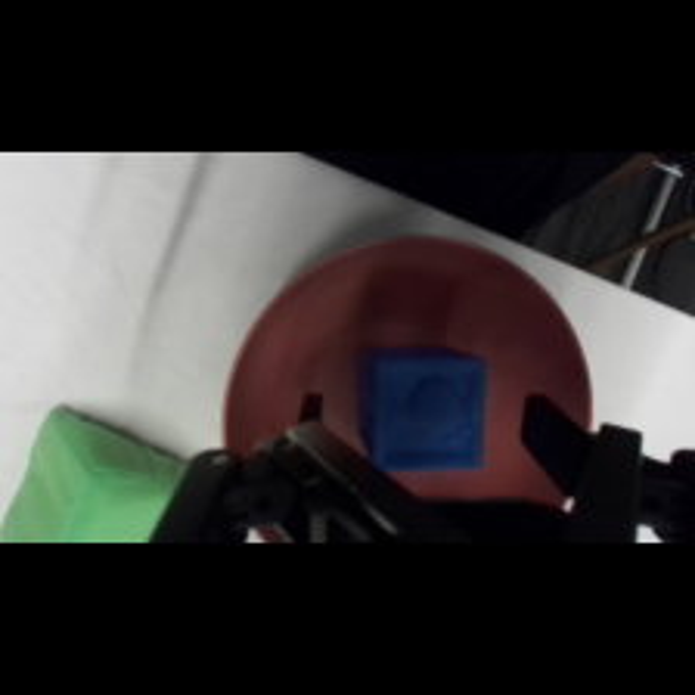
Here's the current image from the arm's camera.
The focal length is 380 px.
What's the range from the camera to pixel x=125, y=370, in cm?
About 21 cm
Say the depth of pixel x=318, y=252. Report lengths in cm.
About 22 cm
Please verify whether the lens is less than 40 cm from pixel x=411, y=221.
Yes
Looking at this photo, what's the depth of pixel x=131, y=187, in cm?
About 20 cm
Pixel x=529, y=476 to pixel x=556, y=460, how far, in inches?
About 4 in
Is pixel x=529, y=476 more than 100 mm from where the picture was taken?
Yes
